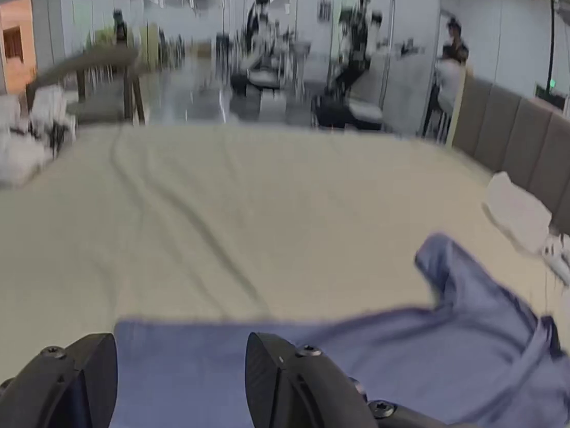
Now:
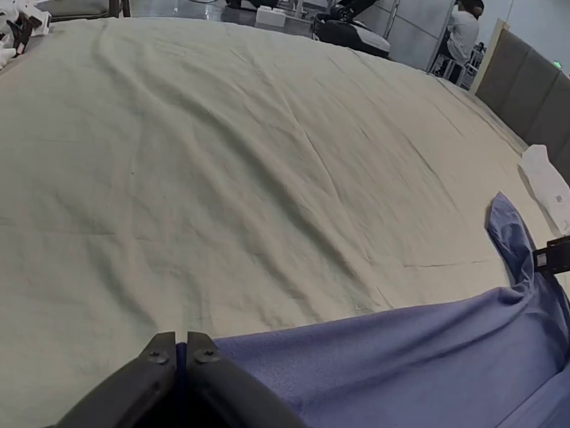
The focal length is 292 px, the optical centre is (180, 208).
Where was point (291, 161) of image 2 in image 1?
[238, 233]
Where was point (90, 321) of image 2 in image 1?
[101, 319]
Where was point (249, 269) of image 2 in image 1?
[194, 295]
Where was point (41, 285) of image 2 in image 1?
[74, 301]
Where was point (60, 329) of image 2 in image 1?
[83, 323]
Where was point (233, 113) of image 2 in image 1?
[203, 204]
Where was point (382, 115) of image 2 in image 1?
[331, 189]
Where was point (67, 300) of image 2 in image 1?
[89, 309]
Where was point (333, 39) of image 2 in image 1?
[326, 119]
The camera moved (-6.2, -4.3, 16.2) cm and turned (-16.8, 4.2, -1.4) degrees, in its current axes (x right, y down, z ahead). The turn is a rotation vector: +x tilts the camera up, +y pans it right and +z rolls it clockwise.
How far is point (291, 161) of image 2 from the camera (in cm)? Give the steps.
In image 1: (238, 233)
Lens distortion: too large to triangulate
Depth ≈ 30.3 cm
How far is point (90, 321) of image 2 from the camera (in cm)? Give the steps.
In image 1: (101, 319)
Lens distortion: too large to triangulate
Depth ≈ 17.9 cm
